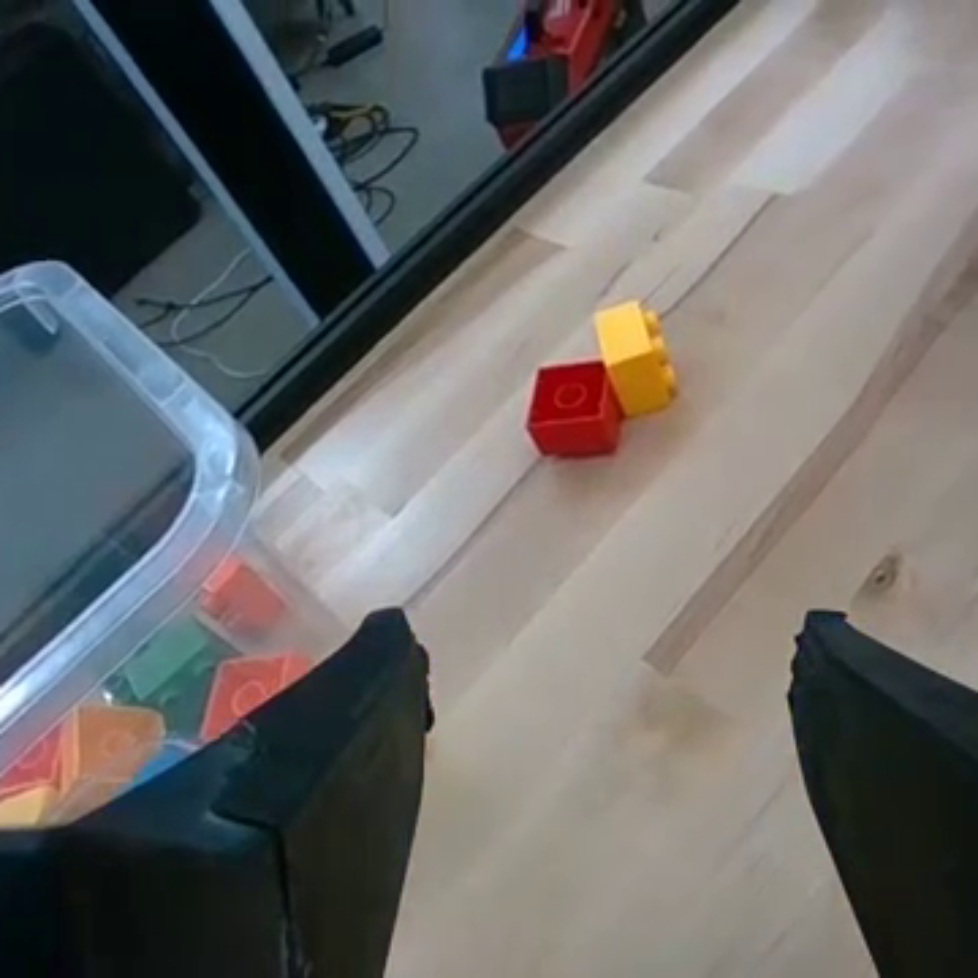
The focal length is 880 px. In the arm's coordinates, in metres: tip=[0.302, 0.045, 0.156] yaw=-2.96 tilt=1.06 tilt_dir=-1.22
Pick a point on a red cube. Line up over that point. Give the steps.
Red cube: pixel (574, 408)
Where the gripper would land: (764, 950)
Gap right in the picture ≈ -0.039 m
Gap up in the picture ≈ 0.193 m
Picture right, in the arm's axes = (cos(yaw), sin(yaw)) = (cos(-2.96), sin(-2.96)) = (-0.984, -0.181)
Picture up, in the arm's axes = (-sin(yaw), cos(yaw)) = (0.181, -0.984)
Move = gap right × picture right + gap up × picture up = -0.039 × (-0.984, -0.181) + 0.193 × (0.181, -0.984) = (0.073, -0.183) m
Target = tip + move = (0.302, 0.045) + (0.073, -0.183) = (0.375, -0.138) m
Distance to move = √(0.073² + (-0.183)²) = 0.197 m
Lined up already (within 0.02 m)? 0.197 ≥ 0.02, so no
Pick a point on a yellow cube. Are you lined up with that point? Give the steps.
Yellow cube: pixel (634, 357)
Where the gripper would land: (764, 950)
Gap right in the picture ≈ -0.011 m
Gap up in the picture ≈ 0.200 m
Picture right, in the arm's axes = (cos(yaw), sin(yaw)) = (cos(-2.96), sin(-2.96)) = (-0.984, -0.181)
Picture up, in the arm's axes = (-sin(yaw), cos(yaw)) = (0.181, -0.984)
Move = gap right × picture right + gap up × picture up = -0.011 × (-0.984, -0.181) + 0.200 × (0.181, -0.984) = (0.047, -0.195) m
Target = tip + move = (0.302, 0.045) + (0.047, -0.195) = (0.349, -0.150) m
Distance to move = √(0.047² + (-0.195)²) = 0.201 m
Lined up (within 0.02 m)? 0.201 ≥ 0.02, so no
